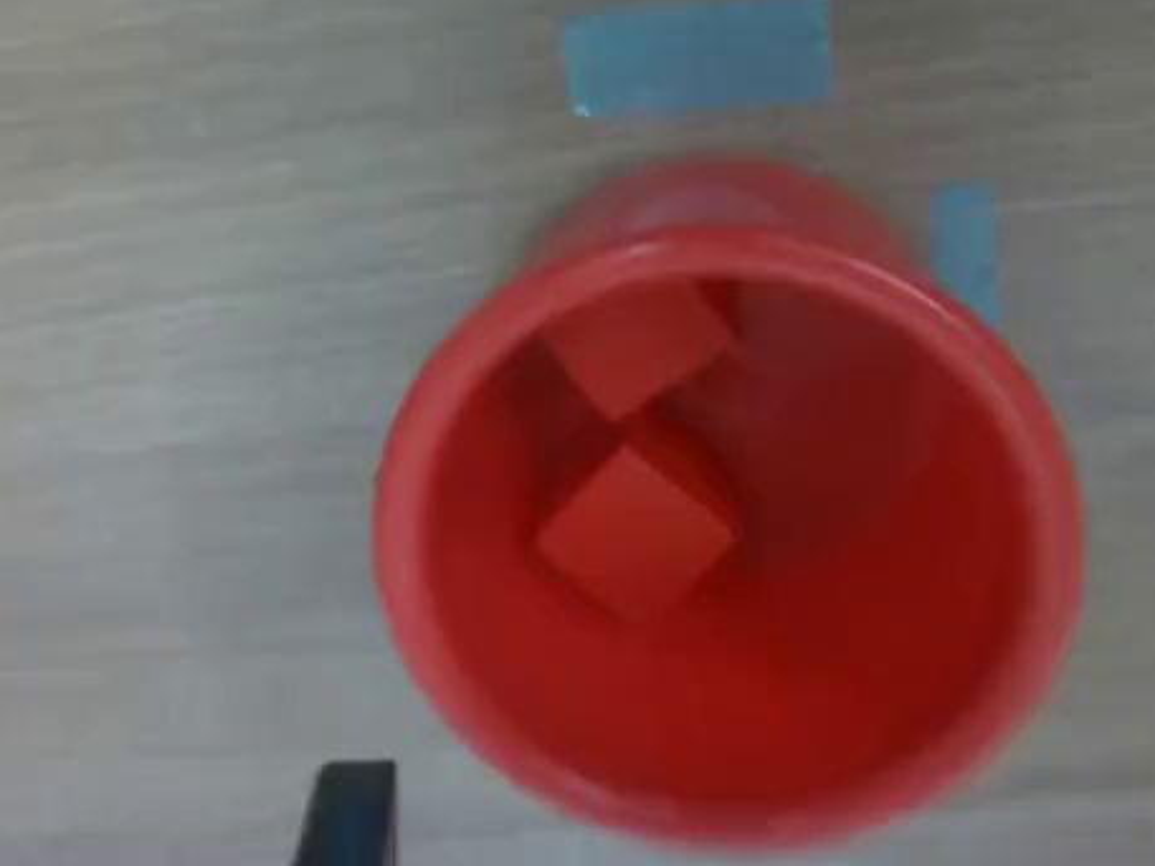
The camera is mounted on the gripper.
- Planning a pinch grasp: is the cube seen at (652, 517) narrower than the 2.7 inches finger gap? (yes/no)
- yes
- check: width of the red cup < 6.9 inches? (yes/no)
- yes
